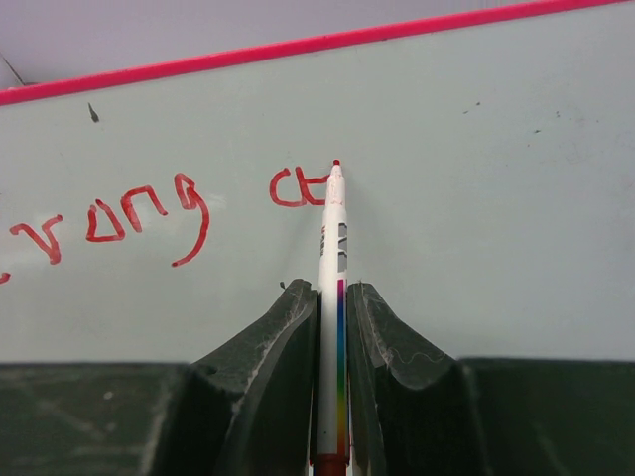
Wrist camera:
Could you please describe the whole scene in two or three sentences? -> A dark gripper holds a mostly white marker with its tip at a pale whiteboard. Red handwritten strokes run across the left and middle of the board, and a bright pinkish-red strip runs along its upper edge. The right side of the board is mostly blank, apart from a few small dark specks.
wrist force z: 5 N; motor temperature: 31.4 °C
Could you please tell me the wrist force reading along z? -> 5 N
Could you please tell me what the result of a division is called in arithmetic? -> The result of a division is called the quotient.
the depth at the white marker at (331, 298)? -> It's roughly 13.4 centimetres from the lens.
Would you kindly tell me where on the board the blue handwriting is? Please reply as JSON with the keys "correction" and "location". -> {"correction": "The handwriting is red, not blue.", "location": "left and middle of the board"}
